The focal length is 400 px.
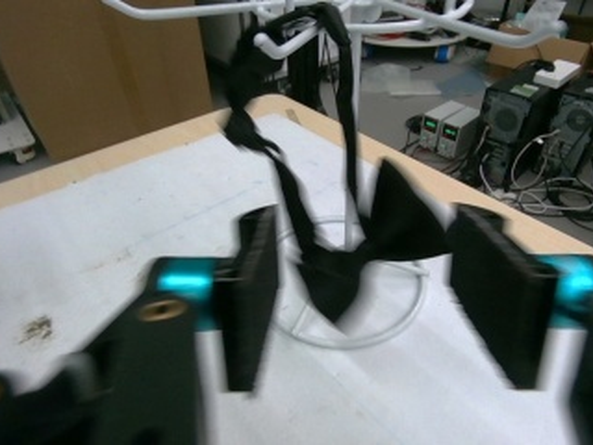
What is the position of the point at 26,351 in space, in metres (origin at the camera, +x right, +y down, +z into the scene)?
(-0.183, 0.088, 0.286)

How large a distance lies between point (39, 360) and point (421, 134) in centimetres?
177.8

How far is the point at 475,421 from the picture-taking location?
0.754 ft

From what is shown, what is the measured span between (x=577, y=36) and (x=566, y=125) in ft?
4.038

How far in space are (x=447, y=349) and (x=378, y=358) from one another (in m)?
0.048

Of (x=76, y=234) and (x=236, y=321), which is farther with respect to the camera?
(x=76, y=234)

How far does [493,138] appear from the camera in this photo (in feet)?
4.846

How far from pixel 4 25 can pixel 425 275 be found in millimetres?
1707

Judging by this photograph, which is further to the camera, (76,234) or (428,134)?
(428,134)

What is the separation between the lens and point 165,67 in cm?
181.1

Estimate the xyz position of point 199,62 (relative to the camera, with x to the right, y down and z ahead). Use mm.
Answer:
(-446, -741, 1889)

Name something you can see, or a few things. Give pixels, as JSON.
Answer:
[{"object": "bow tie", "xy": [367, 245]}]

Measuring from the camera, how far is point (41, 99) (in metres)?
1.595

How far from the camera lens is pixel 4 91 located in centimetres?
186.6

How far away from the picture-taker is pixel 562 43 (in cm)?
204.8

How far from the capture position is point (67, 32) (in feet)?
5.028

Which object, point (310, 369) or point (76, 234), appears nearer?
point (310, 369)

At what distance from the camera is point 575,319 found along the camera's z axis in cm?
6.8
